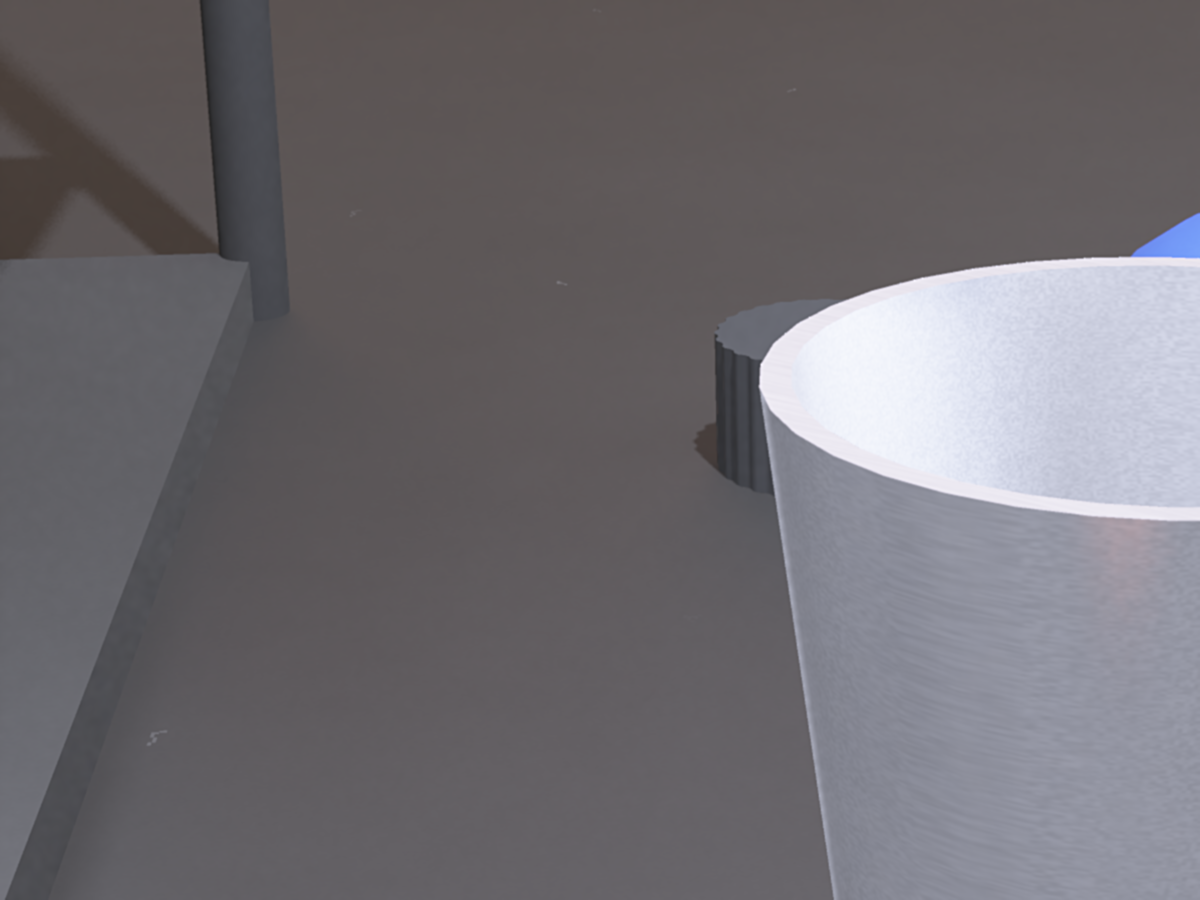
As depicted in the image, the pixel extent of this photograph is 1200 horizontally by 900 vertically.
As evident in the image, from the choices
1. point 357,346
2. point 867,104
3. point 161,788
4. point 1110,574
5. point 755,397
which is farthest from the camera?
point 867,104

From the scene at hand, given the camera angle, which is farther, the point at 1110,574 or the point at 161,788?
the point at 161,788

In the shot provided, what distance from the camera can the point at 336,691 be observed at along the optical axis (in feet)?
1.474

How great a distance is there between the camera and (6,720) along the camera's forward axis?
41.3cm

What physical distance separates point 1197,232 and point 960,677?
16.9 centimetres

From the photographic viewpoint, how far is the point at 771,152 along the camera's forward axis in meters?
0.741

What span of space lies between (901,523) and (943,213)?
1.406 feet

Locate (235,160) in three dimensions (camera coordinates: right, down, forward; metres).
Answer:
(-0.074, -0.059, 0.612)

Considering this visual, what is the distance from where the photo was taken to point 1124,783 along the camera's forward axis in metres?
0.263

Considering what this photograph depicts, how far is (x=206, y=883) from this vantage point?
0.394m

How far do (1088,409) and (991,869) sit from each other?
0.220ft

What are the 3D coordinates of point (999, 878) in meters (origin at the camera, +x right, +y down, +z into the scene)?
(0.036, 0.039, 0.273)

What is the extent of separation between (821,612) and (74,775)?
0.537 ft

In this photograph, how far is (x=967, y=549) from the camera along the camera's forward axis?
25.9 cm

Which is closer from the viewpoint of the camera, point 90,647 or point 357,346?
point 90,647

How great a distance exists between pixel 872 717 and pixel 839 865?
2.4 centimetres

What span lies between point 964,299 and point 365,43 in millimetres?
576

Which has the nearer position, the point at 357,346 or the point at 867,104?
the point at 357,346

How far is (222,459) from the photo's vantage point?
54.6 cm

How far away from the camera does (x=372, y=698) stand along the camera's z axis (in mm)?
447

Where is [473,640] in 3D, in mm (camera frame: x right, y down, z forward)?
(-19, 29, 466)

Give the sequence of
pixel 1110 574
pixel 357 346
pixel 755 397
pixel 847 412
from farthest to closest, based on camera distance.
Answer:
pixel 357 346 > pixel 755 397 > pixel 847 412 > pixel 1110 574

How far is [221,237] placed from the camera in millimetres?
621
